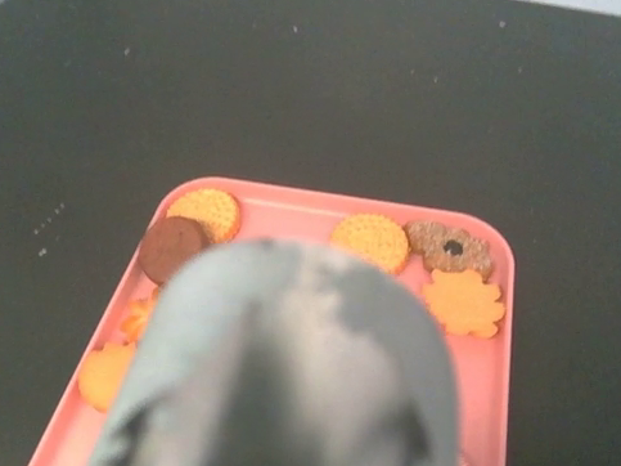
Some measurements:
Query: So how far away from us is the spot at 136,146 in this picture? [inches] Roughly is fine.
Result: 16
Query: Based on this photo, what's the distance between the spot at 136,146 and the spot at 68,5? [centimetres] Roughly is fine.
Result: 25
